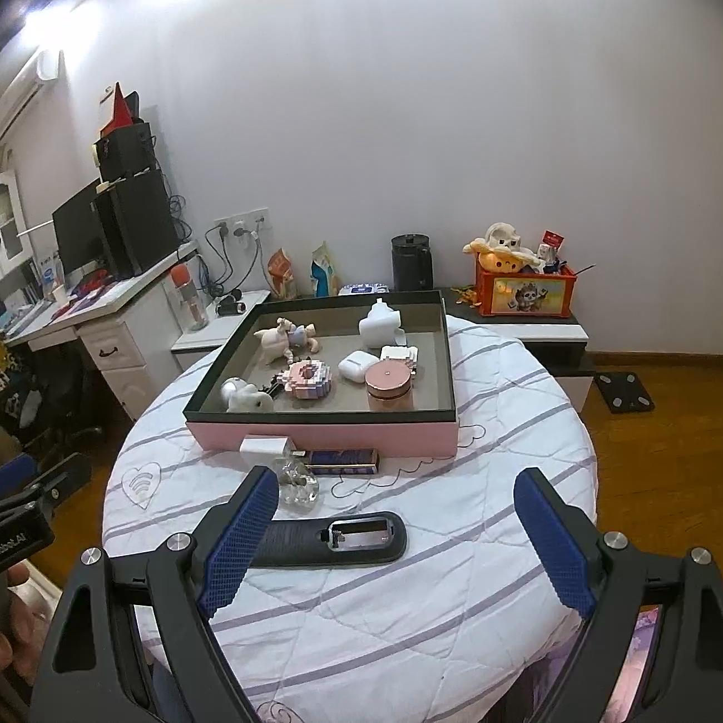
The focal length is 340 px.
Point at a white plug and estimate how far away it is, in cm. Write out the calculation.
Pixel: (381, 327)
Edges: (358, 329), (401, 320)
Apparent size = √((401 - 358)² + (329 - 320)²) = 44 px
Actual size ≈ 5.5 cm
Depth = focal length · actual size / apparent size = 340 · 5.5 / 44 = 42.5 cm
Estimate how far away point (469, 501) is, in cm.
27.7
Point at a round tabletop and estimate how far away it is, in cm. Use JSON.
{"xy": [456, 555], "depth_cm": 23.9}
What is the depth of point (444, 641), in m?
0.187
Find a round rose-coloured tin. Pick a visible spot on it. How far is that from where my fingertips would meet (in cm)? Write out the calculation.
Where the fingertips would meet: at (396, 476), depth ≈ 12.9 cm
Round rose-coloured tin: at (390, 381), depth ≈ 32.4 cm
Forward = object depth - fingertip depth = 32.4 - 12.9 = 19.5 cm
Right of the fingertips ≈ -0.4 cm
Down from the fingertips ≈ -3.7 cm
Total distance = √(forward² + right² + down²) = √(19.5² + (-0.4)² + (-3.7)²) = 19.9 cm
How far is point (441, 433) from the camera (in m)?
0.298
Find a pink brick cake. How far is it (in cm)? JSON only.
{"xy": [308, 381], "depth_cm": 37.7}
